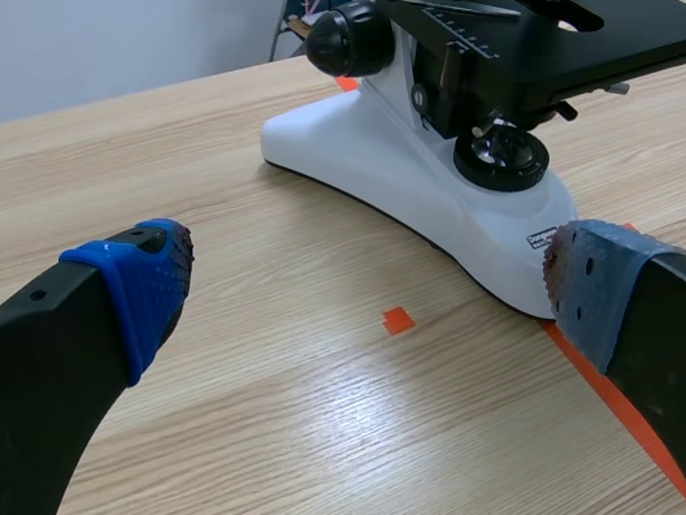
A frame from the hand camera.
**Question:** Locate the microscope and estimate the distance from the camera (inches).
**Answer:** (480, 122), 13.7in

**Question:** Could you estimate how far the spot at pixel (7, 82) is from the camera in inches?
**Answer:** 47.8

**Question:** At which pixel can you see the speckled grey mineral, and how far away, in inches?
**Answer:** Not in the image

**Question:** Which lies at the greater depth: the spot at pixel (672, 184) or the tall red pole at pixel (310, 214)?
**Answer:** Not in view

